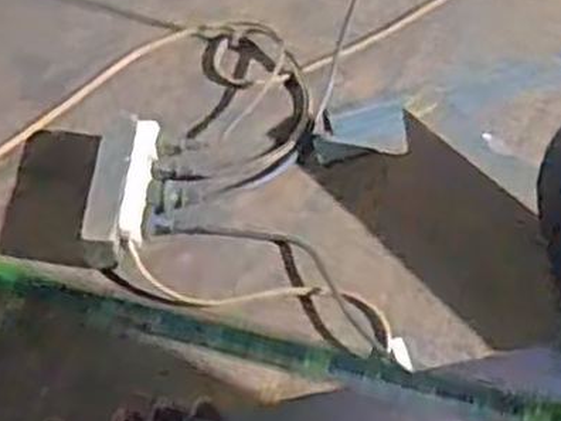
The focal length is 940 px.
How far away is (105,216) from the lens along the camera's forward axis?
1.095 metres

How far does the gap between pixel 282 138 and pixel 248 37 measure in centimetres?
18.1

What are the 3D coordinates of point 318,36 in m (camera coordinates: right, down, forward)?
(0.054, -0.245, 1.309)

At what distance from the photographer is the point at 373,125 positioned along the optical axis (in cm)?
118.8

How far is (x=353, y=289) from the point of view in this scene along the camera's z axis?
3.455 ft

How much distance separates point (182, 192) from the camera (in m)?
1.146

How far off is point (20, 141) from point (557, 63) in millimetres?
705

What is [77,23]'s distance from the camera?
136.2 centimetres

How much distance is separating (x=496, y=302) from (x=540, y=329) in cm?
5.5

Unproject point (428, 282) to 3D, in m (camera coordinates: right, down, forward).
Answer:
(0.167, 0.081, 1.045)

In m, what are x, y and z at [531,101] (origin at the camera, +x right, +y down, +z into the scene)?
(0.326, -0.141, 1.181)

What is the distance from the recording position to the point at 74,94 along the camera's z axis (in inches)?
50.89

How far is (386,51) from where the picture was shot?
1236mm

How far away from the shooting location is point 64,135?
1248mm

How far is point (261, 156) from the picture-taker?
1190 millimetres

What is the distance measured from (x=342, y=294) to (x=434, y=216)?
0.138m
